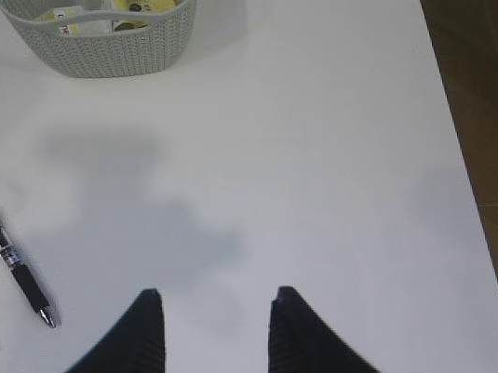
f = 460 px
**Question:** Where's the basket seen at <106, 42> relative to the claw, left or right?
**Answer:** left

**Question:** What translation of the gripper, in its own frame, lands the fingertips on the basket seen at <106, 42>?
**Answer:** left: 0.077 m, up: 0.042 m, forward: 0.270 m

